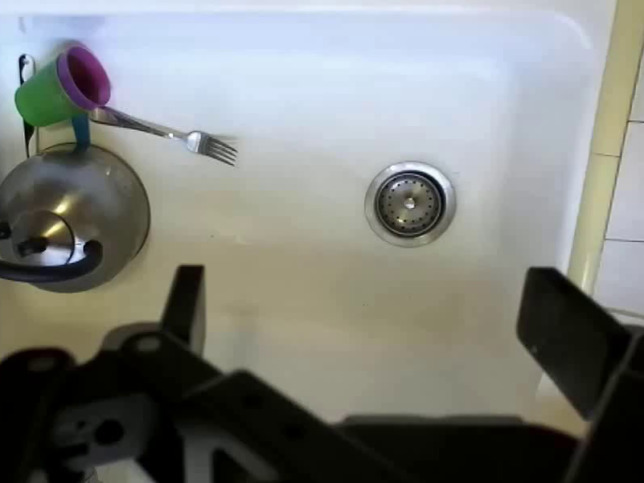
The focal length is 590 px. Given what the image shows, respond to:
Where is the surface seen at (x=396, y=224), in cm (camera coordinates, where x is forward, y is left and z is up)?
(77.2, -9.4, 2.2)

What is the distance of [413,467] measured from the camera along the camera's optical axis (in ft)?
0.29

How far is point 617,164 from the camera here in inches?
23.16

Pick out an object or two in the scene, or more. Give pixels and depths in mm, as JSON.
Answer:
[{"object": "sink", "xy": [295, 71], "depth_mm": 712}, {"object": "fork", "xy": [136, 124], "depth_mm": 745}, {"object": "drain", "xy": [412, 204], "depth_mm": 764}, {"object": "kettle", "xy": [112, 202], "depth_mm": 716}, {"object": "green-and-purple cup", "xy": [43, 99], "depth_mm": 682}]

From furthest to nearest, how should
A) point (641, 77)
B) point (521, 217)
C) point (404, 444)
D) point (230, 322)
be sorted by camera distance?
point (230, 322) → point (521, 217) → point (641, 77) → point (404, 444)

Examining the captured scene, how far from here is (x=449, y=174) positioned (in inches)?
29.38

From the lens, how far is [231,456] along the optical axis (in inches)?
3.45

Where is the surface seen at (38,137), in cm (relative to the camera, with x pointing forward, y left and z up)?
(75.0, 38.1, 14.0)

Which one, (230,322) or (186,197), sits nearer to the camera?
(186,197)

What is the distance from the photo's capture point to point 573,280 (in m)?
0.61

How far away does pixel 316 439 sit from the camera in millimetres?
84

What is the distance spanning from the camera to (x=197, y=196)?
30.49 inches

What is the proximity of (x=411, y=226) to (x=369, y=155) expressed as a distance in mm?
106

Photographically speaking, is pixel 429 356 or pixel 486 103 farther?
pixel 429 356

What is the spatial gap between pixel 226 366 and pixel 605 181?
0.51 meters

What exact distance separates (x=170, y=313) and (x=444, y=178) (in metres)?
0.66

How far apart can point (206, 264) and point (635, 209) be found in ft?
1.65

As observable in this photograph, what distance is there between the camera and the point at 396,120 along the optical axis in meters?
0.73
